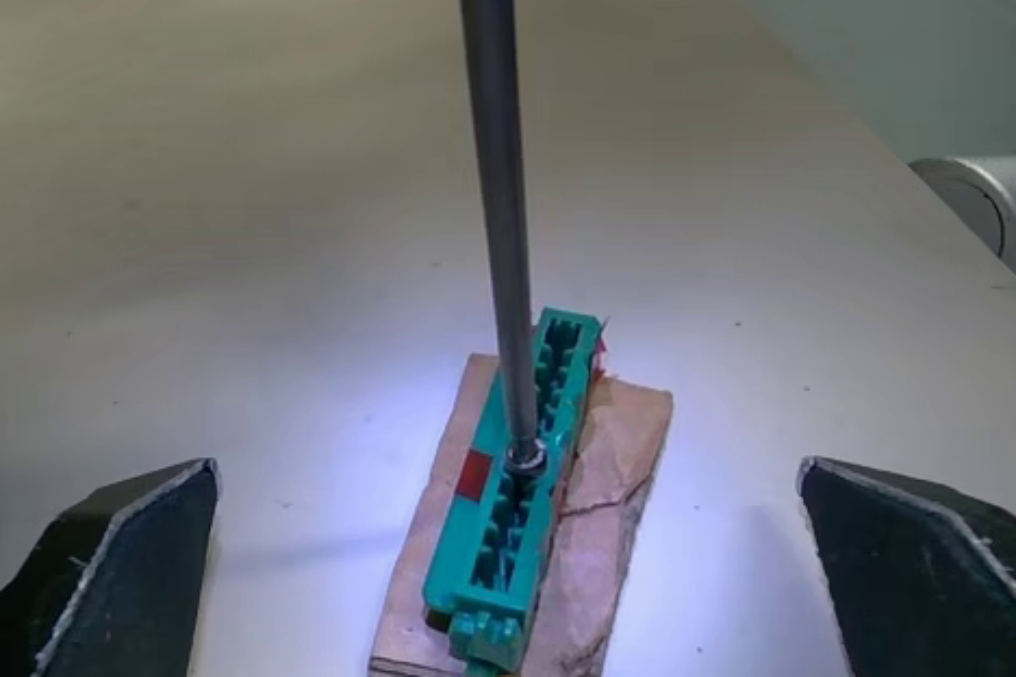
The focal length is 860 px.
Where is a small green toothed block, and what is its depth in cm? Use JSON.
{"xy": [485, 571], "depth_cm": 9.3}
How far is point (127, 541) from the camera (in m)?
0.076
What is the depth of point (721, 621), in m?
0.102
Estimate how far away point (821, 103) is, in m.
0.159
